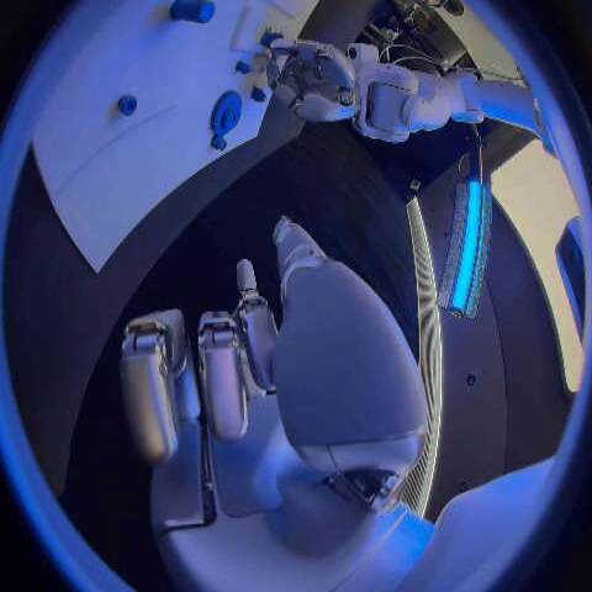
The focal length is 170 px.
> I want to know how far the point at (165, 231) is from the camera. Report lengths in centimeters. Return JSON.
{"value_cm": 24.3}
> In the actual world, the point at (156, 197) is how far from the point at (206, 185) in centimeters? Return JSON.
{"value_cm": 13.6}
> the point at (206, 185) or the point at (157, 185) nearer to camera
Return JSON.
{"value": "point at (157, 185)"}
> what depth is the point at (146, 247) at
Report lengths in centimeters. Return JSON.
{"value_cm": 20.7}
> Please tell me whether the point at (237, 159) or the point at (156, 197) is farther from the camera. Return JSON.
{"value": "point at (237, 159)"}
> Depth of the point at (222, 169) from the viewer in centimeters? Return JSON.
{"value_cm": 30.5}
